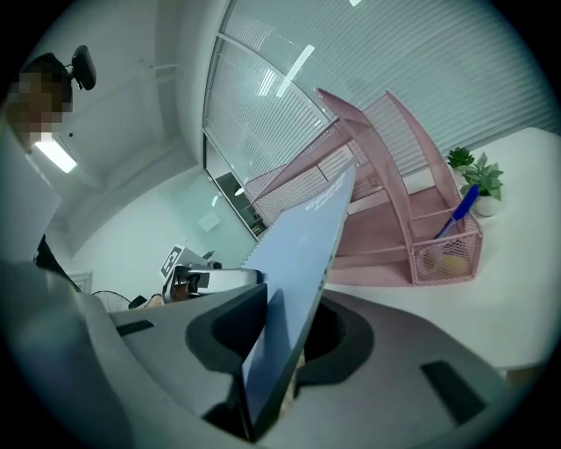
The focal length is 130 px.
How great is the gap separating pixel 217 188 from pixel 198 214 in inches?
23.25

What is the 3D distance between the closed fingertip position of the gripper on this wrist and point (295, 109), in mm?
813

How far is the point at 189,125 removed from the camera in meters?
1.610

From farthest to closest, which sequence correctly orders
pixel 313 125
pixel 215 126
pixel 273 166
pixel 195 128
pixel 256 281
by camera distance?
pixel 195 128
pixel 215 126
pixel 273 166
pixel 313 125
pixel 256 281

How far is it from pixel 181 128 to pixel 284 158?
2.625 m

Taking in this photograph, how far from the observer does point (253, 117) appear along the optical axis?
2.673 ft

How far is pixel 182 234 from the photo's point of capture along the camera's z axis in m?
1.783

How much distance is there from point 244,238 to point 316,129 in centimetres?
195.2

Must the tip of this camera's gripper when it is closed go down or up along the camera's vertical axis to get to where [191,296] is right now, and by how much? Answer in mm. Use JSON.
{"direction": "down", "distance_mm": 47}

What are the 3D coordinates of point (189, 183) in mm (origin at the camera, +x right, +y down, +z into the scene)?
(-1598, -636, 2041)

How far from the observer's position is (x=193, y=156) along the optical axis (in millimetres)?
2201

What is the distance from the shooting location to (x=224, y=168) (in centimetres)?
261.8

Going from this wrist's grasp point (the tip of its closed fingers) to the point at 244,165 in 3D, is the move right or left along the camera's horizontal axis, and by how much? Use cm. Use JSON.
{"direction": "left", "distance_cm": 34.7}

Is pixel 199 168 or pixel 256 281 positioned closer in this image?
pixel 256 281

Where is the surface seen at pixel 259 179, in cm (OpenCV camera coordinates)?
(-4.8, -9.6, 30.7)

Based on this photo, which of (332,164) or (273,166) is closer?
(332,164)

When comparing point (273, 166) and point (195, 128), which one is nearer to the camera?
point (273, 166)

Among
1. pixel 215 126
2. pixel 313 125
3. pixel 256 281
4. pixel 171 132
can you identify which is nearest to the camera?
pixel 256 281

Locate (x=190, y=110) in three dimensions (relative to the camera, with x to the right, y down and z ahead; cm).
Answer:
(-124.7, -153.0, 131.6)

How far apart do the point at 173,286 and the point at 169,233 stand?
2.217 meters

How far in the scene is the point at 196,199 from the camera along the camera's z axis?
201.8 centimetres

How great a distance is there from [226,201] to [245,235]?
69.7 centimetres

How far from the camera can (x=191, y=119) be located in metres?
1.461

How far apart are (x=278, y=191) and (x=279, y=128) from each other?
49.3cm

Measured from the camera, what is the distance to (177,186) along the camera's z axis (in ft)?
6.351

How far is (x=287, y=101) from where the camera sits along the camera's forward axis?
1.919ft

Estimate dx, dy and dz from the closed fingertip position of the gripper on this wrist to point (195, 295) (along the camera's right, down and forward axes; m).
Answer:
(-0.099, 0.044, 0.031)
